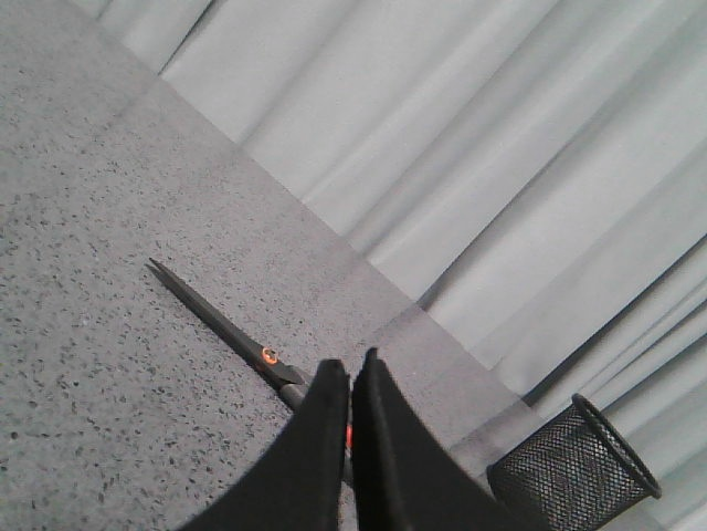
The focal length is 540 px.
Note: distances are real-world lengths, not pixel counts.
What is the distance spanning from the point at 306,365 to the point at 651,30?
0.52 metres

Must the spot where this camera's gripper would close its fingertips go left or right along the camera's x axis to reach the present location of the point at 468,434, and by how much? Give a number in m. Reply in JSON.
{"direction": "right", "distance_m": 0.102}

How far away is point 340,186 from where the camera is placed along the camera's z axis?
0.60m

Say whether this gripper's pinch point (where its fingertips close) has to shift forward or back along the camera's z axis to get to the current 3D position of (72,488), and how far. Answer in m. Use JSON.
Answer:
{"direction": "forward", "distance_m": 0.050}

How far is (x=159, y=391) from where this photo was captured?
22.5cm

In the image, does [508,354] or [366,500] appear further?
[508,354]

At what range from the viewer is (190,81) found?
0.55 m

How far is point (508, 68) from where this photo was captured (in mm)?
598

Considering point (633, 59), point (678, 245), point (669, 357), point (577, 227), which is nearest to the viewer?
point (633, 59)

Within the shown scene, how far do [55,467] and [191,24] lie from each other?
46.2 centimetres

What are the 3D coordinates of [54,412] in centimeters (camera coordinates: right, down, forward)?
(-9.9, 5.5, 18.1)

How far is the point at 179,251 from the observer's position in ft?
1.06

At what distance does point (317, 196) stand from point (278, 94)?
0.12 metres

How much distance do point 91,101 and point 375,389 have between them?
36.6 centimetres

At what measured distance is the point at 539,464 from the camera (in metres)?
0.41

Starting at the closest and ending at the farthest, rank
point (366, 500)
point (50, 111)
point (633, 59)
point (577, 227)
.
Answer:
point (366, 500) → point (50, 111) → point (633, 59) → point (577, 227)

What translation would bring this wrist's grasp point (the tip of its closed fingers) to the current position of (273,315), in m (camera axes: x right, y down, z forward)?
(-0.053, 0.014, 0.241)

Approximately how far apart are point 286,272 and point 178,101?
0.741ft

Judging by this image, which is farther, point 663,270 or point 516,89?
point 663,270

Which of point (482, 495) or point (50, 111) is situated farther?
point (50, 111)

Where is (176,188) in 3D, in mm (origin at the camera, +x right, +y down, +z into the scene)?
(-125, -39, 384)

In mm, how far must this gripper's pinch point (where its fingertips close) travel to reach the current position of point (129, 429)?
121

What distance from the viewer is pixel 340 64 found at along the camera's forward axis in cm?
57.6

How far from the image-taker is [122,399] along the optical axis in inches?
8.15

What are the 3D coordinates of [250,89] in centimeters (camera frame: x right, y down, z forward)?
(-10.6, -15.7, 55.7)

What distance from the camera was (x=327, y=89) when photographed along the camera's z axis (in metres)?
0.58

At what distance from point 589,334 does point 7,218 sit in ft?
2.39
